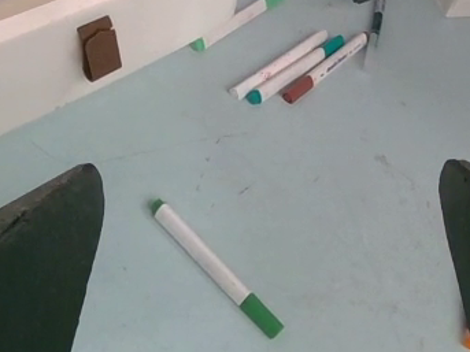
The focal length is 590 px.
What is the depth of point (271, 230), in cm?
43.0
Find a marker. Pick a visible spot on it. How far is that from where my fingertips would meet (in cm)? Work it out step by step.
Where the fingertips would meet: pixel (268, 172), depth ≈ 14.9 cm
Marker: pixel (171, 222), depth ≈ 40.9 cm
Ahead = object depth − fingertip depth = 40.9 − 14.9 = 26.0 cm
Right of the fingertips ≈ -6.9 cm
Down from the fingertips ≈ 6.6 cm
Distance = √(ahead² + right² + down²) = √(26.0² + (-6.9)² + 6.6²) = 27.7 cm
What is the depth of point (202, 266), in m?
0.399
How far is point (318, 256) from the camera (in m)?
0.426
